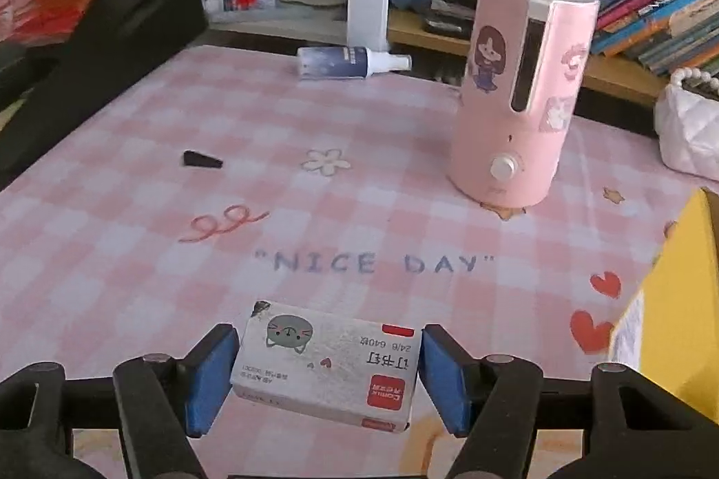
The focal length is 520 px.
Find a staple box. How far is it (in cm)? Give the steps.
Position in the image: (326, 373)
Endpoints: (240, 348), (415, 383)
Size in pixels = sqrt((415 - 240)^2 + (383 - 348)^2) = 178 px
True size: about 4.6 cm
Depth = focal length * true size / size in pixels = 520 * 4.6 / 178 = 13.4 cm
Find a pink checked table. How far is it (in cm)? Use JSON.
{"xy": [82, 197], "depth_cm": 37.2}
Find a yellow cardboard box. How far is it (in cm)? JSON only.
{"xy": [681, 307], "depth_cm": 17.7}
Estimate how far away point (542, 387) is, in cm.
8.5
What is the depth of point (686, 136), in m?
0.391
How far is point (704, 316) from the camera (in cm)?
15.1
